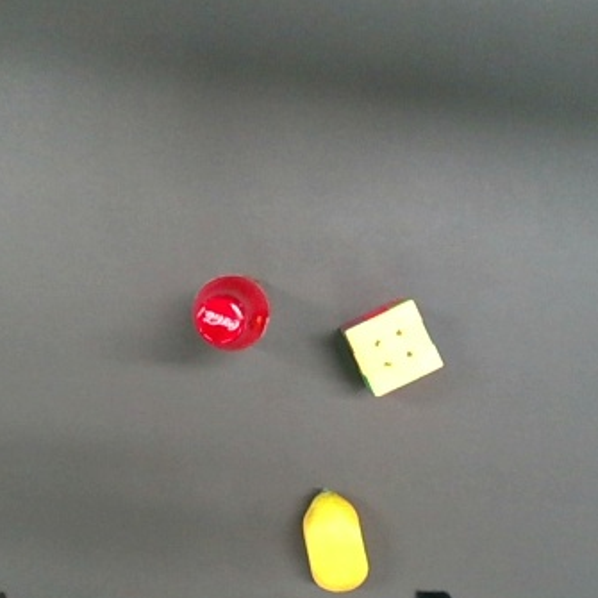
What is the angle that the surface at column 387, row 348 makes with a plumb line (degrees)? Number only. 88
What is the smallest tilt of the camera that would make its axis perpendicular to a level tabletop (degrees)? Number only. 3
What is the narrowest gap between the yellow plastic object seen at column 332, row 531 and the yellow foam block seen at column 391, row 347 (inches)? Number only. 3.3
